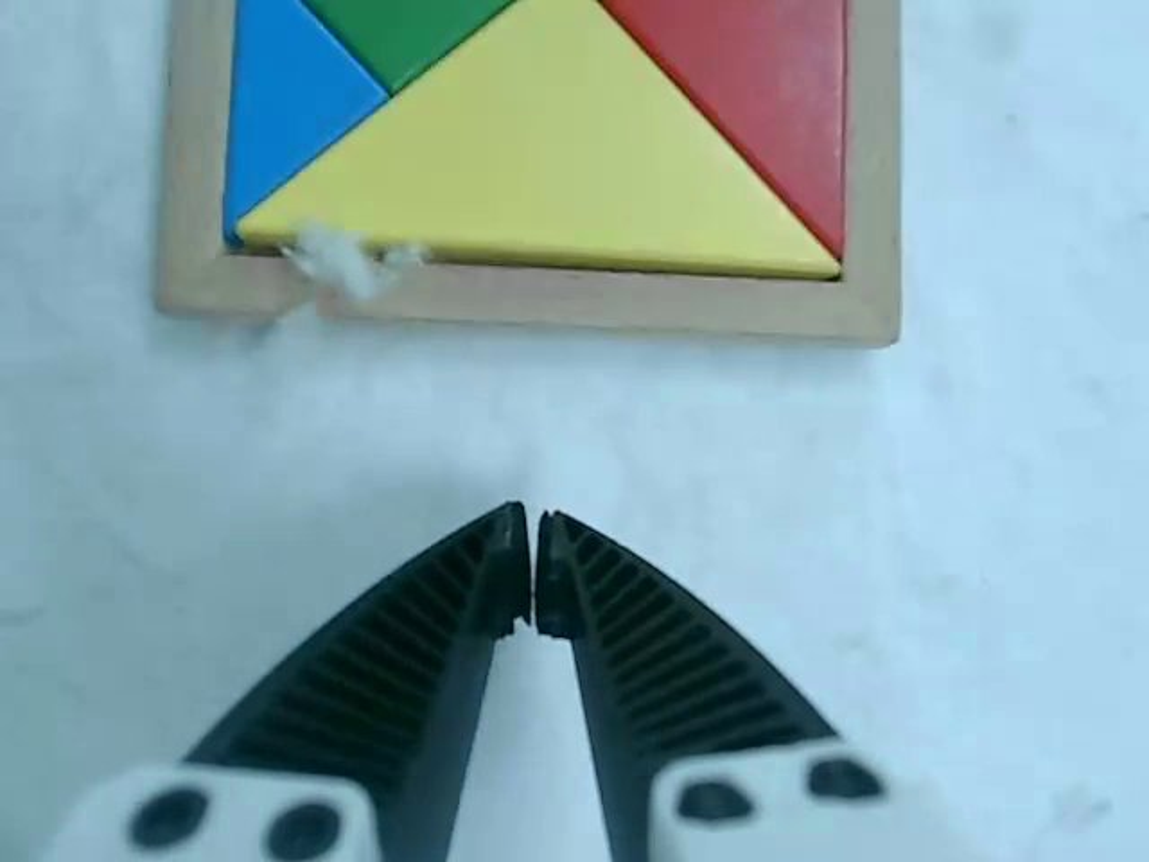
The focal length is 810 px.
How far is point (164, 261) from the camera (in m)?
0.135
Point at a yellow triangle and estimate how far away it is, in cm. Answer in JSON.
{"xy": [544, 148], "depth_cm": 13.8}
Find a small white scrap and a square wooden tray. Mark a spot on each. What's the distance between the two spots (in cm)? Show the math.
Small white scrap: pixel (329, 255), depth ~ 13.5 cm
Square wooden tray: pixel (212, 279), depth ~ 13.4 cm
Difference across the image ~ 1.9 cm
Depth difference = 13.5 - 13.4 = 0.1 cm
Distance = sqrt(difference across the image**2 + depth difference**2) = sqrt(1.9**2 + 0.1**2) = 1.9 cm
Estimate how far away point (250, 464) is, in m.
0.138
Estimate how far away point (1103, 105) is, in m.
0.154
